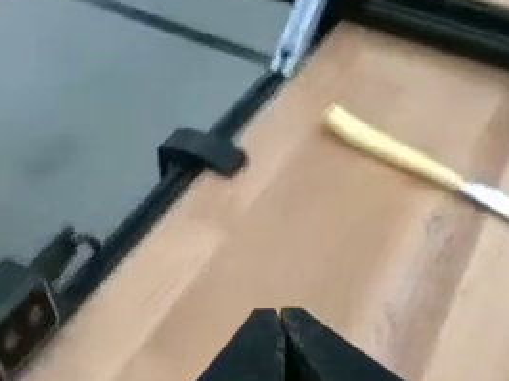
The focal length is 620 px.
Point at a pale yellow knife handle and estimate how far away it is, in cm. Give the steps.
Pixel: (358, 134)
Opposite edges: (328, 116), (458, 188)
Apparent size = sqrt((458 - 328)**2 + (188 - 116)**2) = 149 px
True size ~ 10.7 cm
Distance from the camera = focal length * true size / apparent size = 620 * 10.7 / 149 = 44.5 cm
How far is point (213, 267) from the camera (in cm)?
38.0
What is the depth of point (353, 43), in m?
0.55
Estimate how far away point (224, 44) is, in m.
2.08
